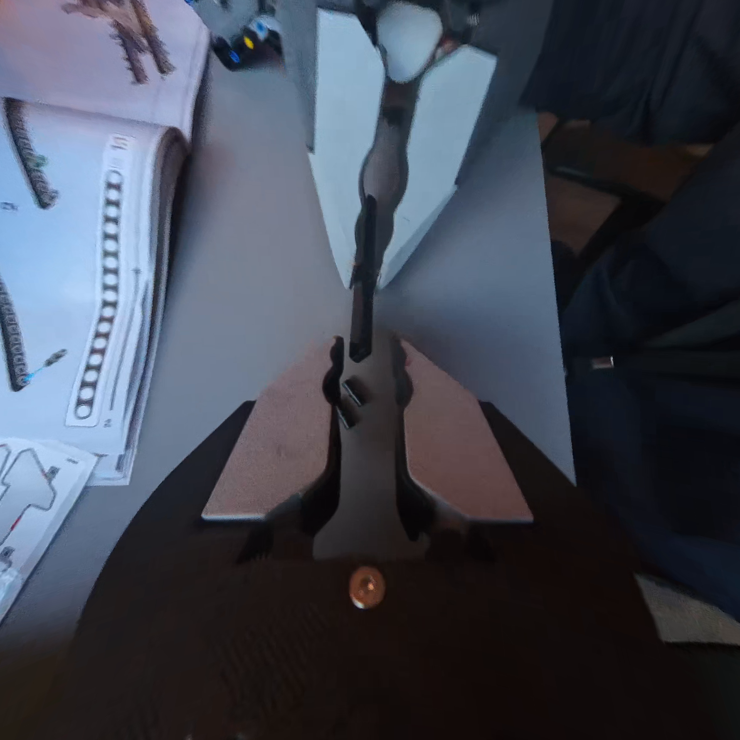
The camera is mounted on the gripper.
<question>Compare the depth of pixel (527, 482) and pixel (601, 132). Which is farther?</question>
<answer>Pixel (601, 132).</answer>
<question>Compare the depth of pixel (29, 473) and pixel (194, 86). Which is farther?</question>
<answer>Pixel (194, 86).</answer>
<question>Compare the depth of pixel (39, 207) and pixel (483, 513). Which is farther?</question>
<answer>Pixel (39, 207).</answer>
